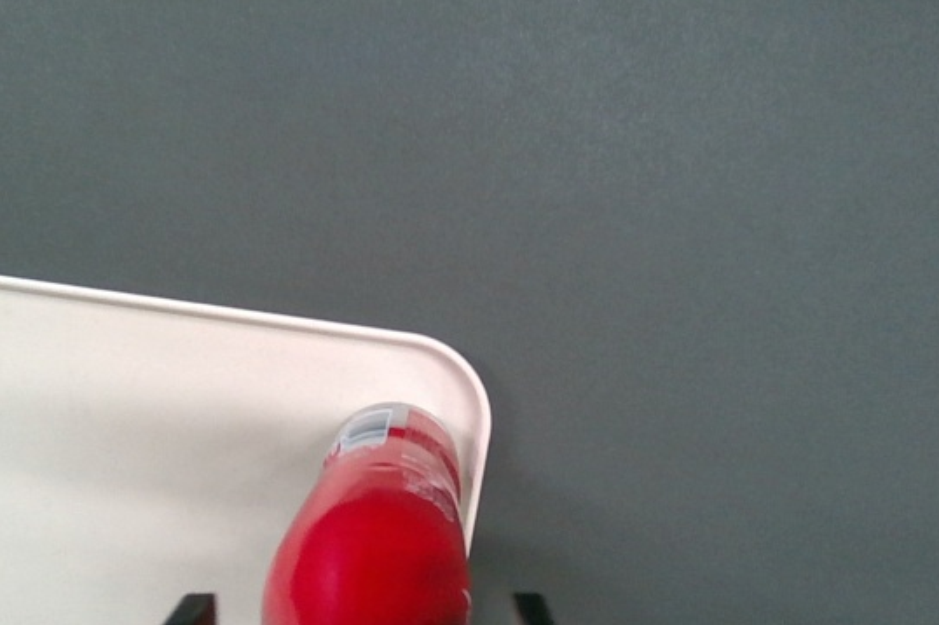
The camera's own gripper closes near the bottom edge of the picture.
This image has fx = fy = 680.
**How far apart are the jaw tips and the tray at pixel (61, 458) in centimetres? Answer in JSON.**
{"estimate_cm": 18.0}

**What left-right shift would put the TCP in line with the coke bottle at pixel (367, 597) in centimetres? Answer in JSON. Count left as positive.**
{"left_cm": -0.5}

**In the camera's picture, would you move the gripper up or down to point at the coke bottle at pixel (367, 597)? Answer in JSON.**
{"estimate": "up"}

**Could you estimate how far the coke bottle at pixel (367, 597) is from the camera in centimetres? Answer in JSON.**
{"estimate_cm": 12.0}

